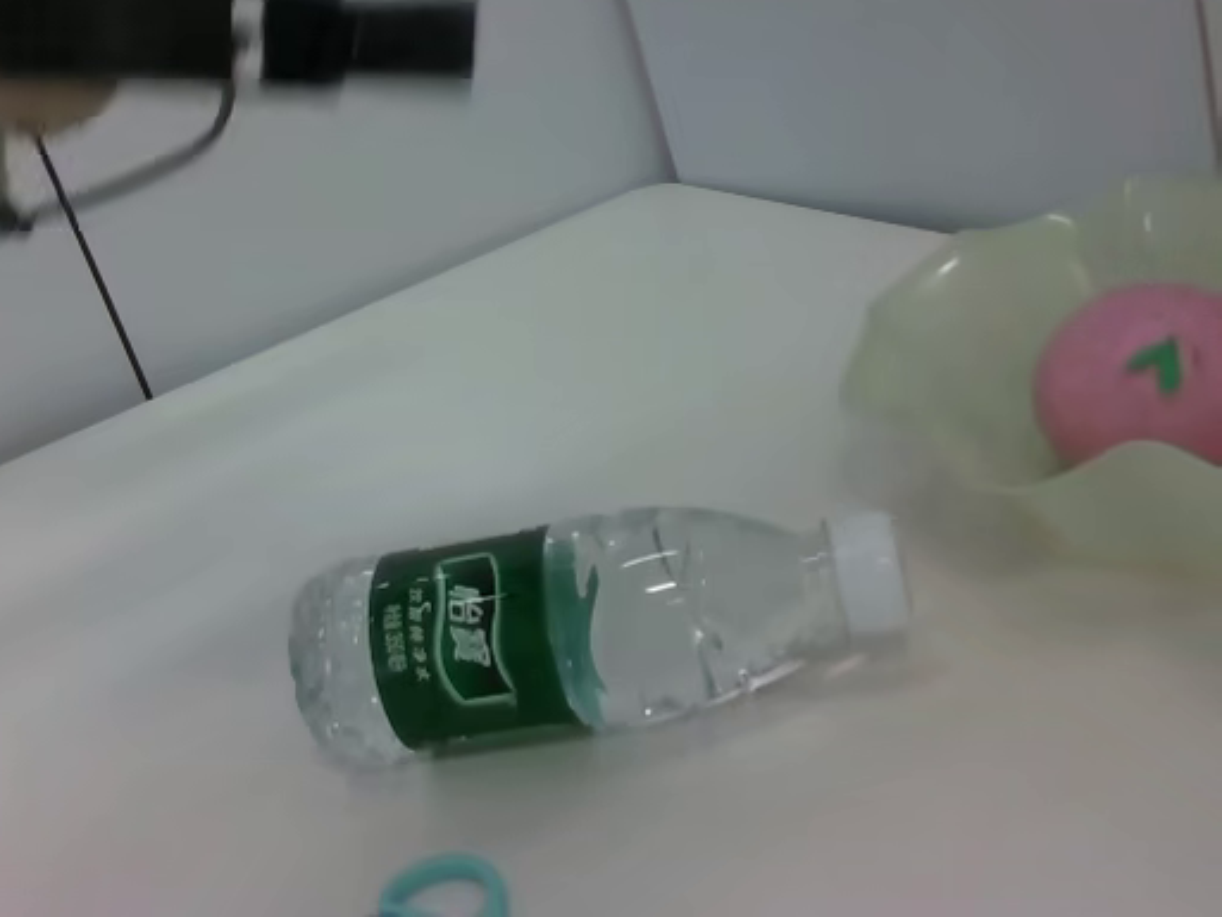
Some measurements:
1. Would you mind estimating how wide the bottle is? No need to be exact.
60 millimeters
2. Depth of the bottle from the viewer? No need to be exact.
403 millimeters
